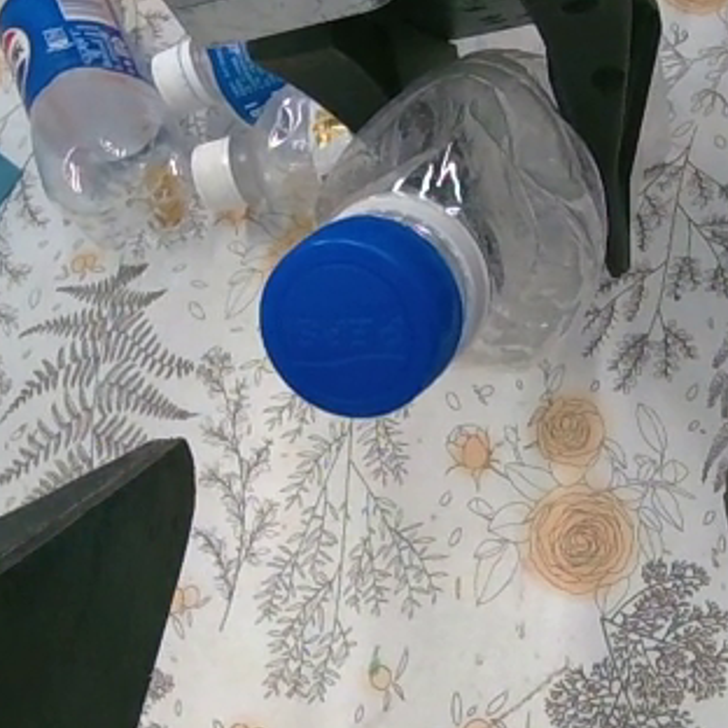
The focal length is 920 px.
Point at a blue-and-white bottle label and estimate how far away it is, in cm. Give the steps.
Position in the image: (59, 22)
Edges: (2, 50), (118, 23)
Size in the image = √((118 - 2)² + (50 - 23)²) = 119 px
Real size ≈ 5.5 cm
Distance = focal length × real size / size in the image = 920 × 5.5 / 119 = 42.5 cm
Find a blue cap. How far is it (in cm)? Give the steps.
Position in the image: (360, 306)
Edges: (291, 386), (431, 246)
Size in the image = √((431 - 291)² + (386 - 246)²) = 198 px
Real size ≈ 3.1 cm
Distance = focal length × real size / size in the image = 920 × 3.1 / 198 = 14.4 cm
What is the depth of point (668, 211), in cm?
37.5
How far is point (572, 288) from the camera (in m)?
0.188
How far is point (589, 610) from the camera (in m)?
0.324
